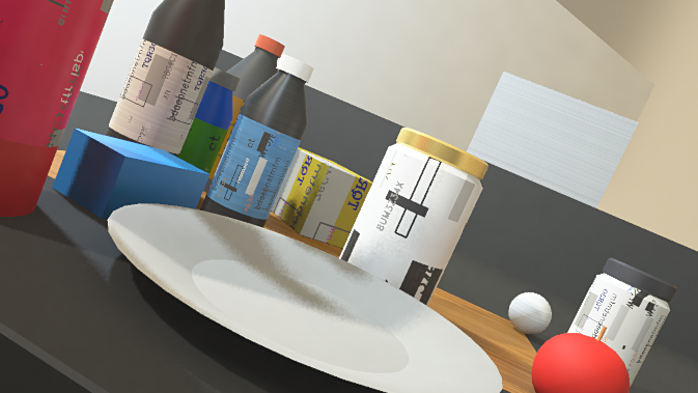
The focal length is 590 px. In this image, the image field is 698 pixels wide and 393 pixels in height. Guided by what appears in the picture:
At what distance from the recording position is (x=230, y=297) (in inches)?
12.61

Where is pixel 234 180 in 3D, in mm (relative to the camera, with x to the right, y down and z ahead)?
(-96, -13, 500)

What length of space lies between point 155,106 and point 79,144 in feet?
0.302

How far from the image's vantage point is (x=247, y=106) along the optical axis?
1.655 feet

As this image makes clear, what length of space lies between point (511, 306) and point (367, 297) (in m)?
0.241

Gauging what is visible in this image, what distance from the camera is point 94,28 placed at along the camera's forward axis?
312 mm

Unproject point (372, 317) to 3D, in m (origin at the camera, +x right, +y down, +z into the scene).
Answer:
(0.016, 0.083, 0.402)

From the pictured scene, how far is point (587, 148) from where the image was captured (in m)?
2.744

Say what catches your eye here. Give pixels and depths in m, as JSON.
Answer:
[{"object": "plate", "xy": [305, 304], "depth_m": 0.366}, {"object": "box", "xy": [320, 198], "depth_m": 0.606}, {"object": "ball", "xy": [530, 313], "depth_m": 0.590}]

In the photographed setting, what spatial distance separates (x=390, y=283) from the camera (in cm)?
46.2

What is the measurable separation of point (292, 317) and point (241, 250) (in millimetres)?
96

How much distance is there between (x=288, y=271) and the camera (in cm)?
42.2

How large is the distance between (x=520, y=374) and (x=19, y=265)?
34.3 cm

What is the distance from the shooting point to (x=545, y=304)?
59.6cm

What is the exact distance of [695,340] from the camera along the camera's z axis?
1.080m
